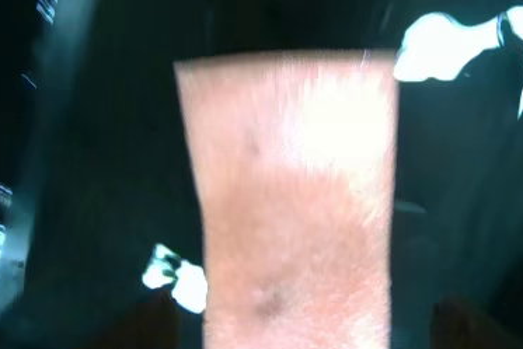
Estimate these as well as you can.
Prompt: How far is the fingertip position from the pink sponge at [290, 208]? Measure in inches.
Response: Estimated at 1.3 in.

